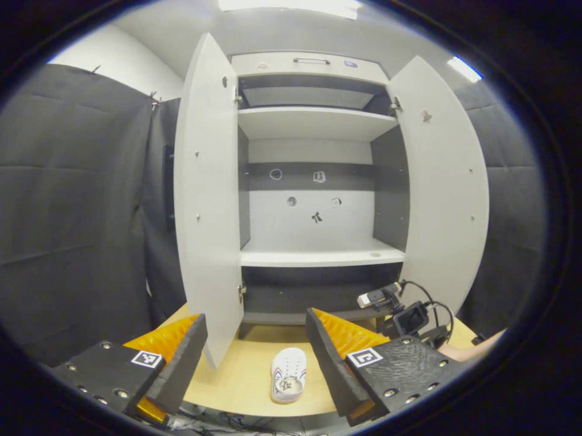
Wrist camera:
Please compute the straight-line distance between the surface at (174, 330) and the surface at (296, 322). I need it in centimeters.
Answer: 47.4
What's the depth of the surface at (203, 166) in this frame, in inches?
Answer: 10.4
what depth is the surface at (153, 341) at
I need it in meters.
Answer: 0.071
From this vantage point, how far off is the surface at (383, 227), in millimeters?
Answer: 641
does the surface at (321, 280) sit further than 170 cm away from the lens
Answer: nope
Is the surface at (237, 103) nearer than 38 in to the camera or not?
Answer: yep
